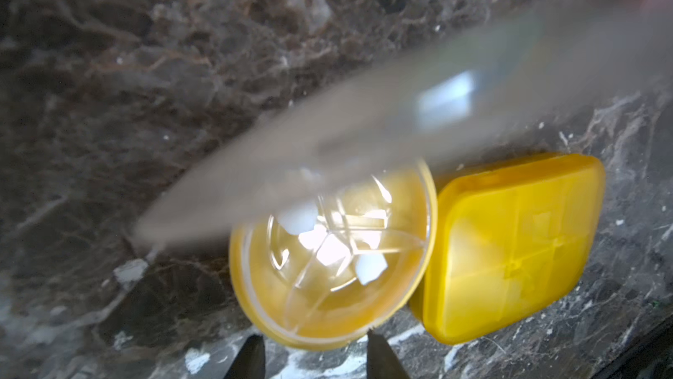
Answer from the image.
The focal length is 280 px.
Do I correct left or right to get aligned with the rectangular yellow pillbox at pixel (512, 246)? Right
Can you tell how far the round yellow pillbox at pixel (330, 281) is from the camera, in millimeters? 100 millimetres
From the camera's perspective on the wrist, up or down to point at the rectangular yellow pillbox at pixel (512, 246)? Up
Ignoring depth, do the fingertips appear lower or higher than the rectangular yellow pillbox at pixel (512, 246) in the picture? Lower
